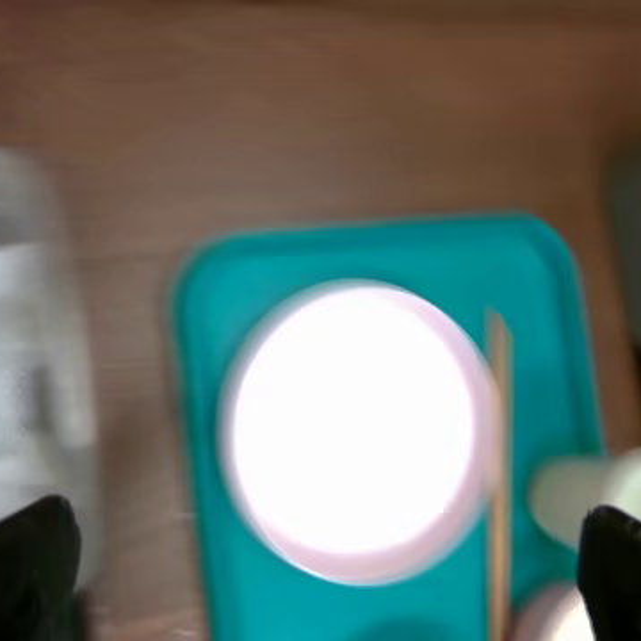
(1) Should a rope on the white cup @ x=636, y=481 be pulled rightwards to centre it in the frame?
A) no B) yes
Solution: A
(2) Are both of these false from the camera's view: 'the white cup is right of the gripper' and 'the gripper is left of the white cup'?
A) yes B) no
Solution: B
